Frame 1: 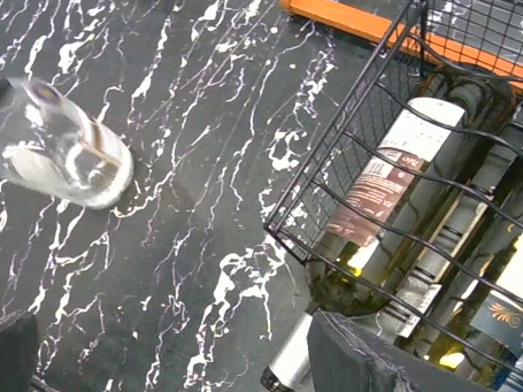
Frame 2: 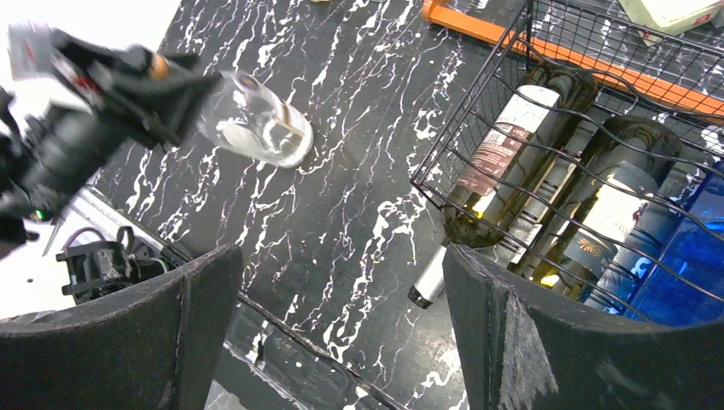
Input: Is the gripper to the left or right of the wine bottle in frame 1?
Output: left
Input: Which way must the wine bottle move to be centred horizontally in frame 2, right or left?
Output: left
